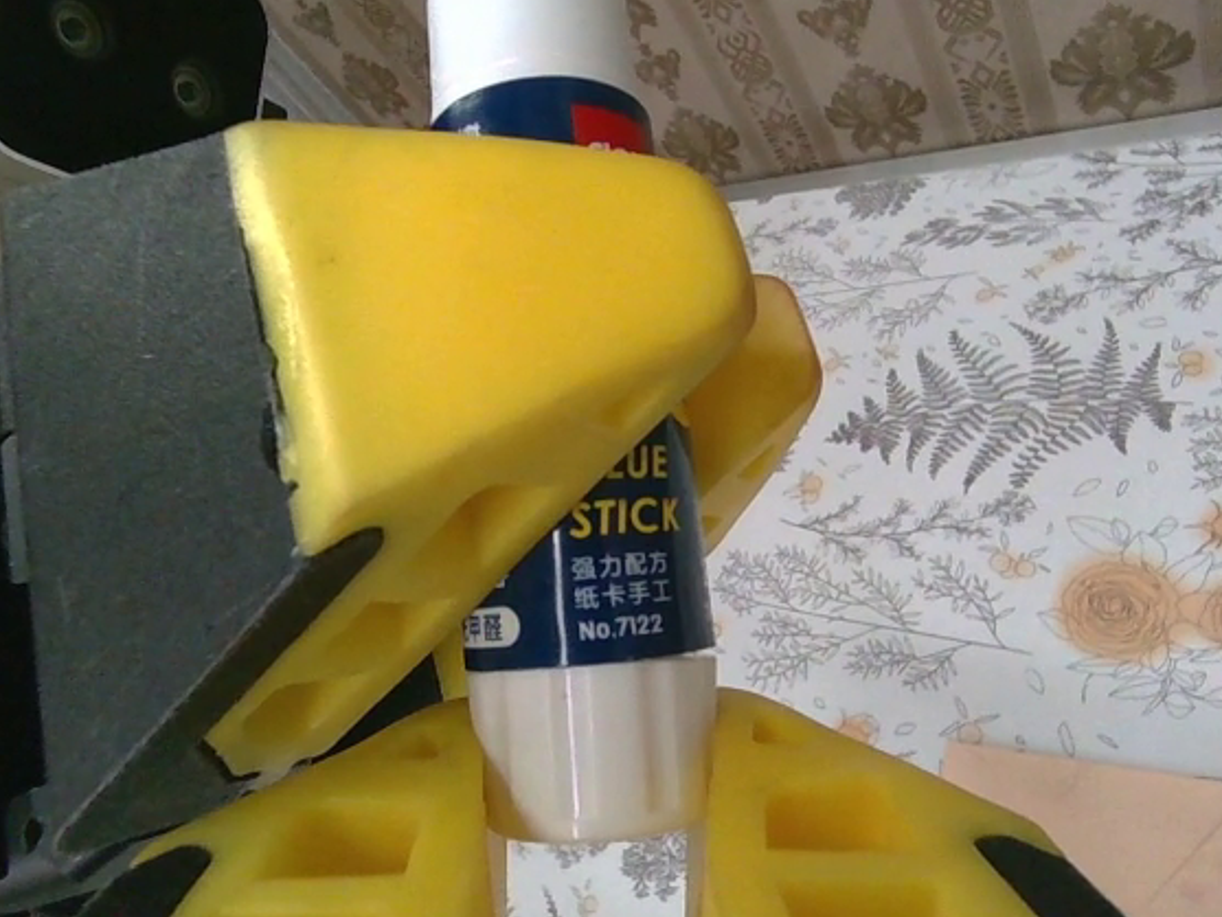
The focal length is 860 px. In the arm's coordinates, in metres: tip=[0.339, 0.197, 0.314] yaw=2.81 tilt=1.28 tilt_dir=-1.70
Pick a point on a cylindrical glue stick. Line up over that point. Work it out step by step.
Cylindrical glue stick: at (586, 652)
Spot straight below the gripper: (587, 747)
Gap right in the picture ≈ 0.014 m
Gap up in the picture ≈ -0.004 m
Picture right, in the arm's axes = (cos(yaw), sin(yaw)) = (cos(2.81), sin(2.81)) = (-0.946, 0.326)
Picture up, in the arm's axes = (-sin(yaw), cos(yaw)) = (-0.326, -0.946)
Move = gap right * picture right + gap up * picture up = 0.014 * (-0.946, 0.326) + (-0.004) * (-0.326, -0.946) = (-0.012, 0.008) m
Goal = tip + move = (0.339, 0.197) + (-0.012, 0.008) = (0.327, 0.205) m
Length of the move = sqrt((-0.012)^2 + 0.008^2) = 0.014 m
Lined up already (within 0.02 m)? 0.014 < 0.02, so yes
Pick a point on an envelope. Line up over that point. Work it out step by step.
Envelope: at (1177, 850)
Spot straight below the gripper: (587, 747)
Gap right in the picture ≈ 0.048 m
Gap up in the picture ≈ 0.057 m, ignoring height (the point only appears below the landing spot because of the viewpoint)
Picture right, in the arm's axes = (cos(yaw), sin(yaw)) = (cos(2.81), sin(2.81)) = (-0.946, 0.326)
Picture up, in the arm's axes = (-sin(yaw), cos(yaw)) = (-0.326, -0.946)
Move = gap right * picture right + gap up * picture up = 0.048 * (-0.946, 0.326) + 0.057 * (-0.326, -0.946) = (-0.064, -0.038) m
Goal = tip + move = (0.339, 0.197) + (-0.064, -0.038) = (0.275, 0.159) m
Length of the move = sqrt((-0.064)^2 + (-0.038)^2) = 0.074 m
Lined up already (within 0.02 m)? 0.074 >= 0.02, so no
